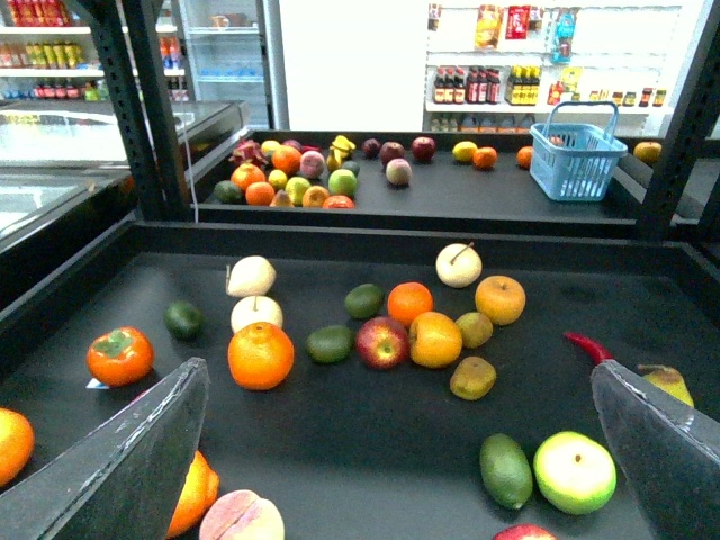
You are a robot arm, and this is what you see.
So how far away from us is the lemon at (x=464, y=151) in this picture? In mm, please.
Its depth is about 1636 mm.
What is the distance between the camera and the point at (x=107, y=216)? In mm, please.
Approximately 1029 mm.
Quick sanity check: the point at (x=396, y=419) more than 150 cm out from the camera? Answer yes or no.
No.
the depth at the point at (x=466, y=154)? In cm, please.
It's roughly 164 cm from the lens.
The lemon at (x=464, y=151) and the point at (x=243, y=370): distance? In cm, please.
It comes to 128 cm.
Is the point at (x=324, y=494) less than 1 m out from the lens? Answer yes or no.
Yes.
